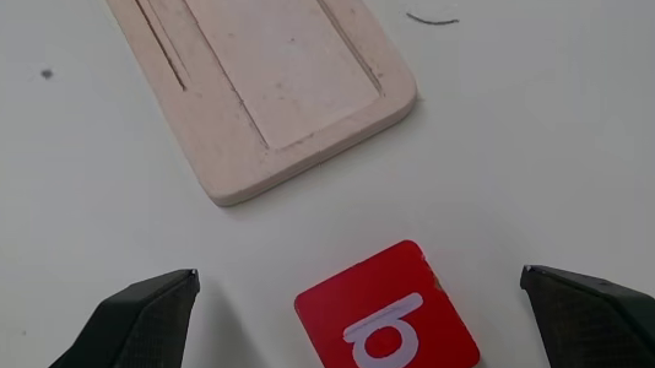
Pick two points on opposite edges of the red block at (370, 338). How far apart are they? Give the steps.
Actual size ≈ 2.9 cm
Endpoints: (324, 365), (446, 297)
Apparent size = √((446 - 324)² + (365 - 297)²) = 140 px
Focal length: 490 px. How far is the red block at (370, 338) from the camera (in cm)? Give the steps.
Distance from the camera = focal length × actual size / apparent size = 490 × 2.9 / 140 = 10.2 cm
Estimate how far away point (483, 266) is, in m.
0.118
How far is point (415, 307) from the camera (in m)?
0.102
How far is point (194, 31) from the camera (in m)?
0.140
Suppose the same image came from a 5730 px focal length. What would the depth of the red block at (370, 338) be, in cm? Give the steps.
Distance from the camera = focal length × actual size / apparent size = 5730 × 2.9 / 140 = 118.7 cm
